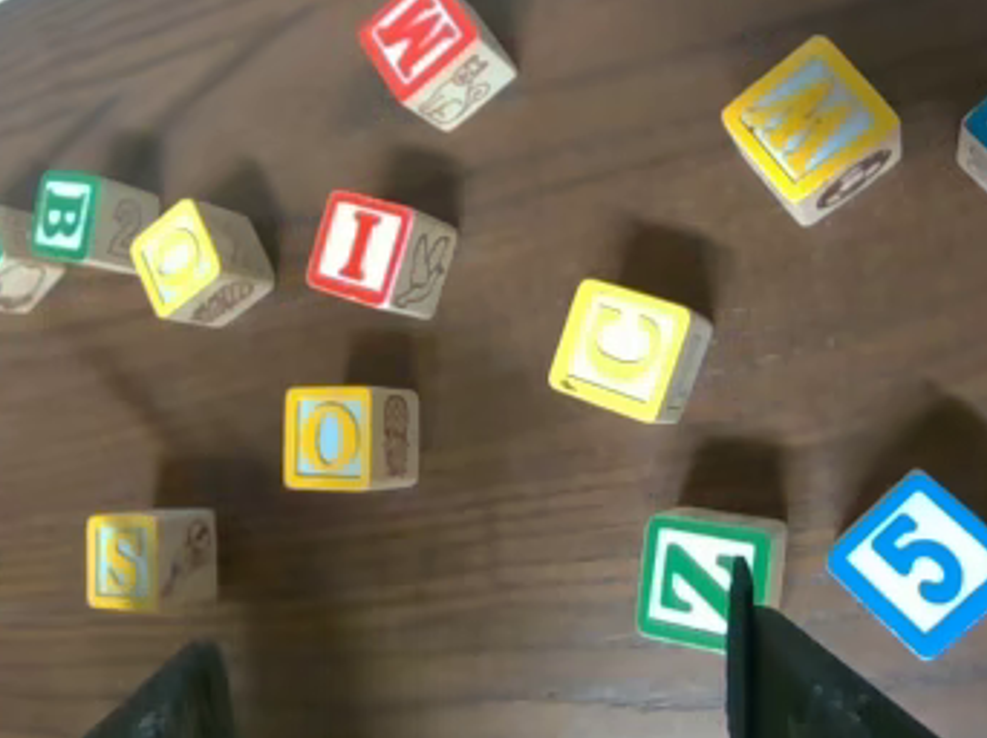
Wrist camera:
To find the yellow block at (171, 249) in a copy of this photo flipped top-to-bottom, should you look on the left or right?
left

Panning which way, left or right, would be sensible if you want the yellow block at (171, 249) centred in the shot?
left

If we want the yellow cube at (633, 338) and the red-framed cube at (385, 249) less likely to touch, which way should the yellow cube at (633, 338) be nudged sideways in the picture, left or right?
right

